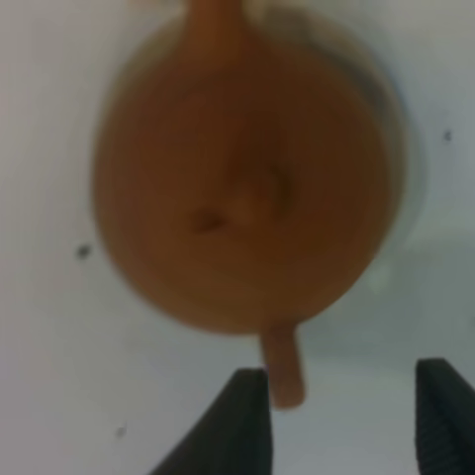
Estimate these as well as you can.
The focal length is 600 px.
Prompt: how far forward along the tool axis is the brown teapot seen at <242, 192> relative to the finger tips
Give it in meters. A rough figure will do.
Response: 0.05 meters.

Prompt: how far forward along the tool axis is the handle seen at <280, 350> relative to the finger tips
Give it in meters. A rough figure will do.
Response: 0.06 meters.

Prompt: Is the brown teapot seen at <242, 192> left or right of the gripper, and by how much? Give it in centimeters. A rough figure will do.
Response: 2 centimeters to the left.

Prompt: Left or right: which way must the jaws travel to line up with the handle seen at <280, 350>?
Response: Left.

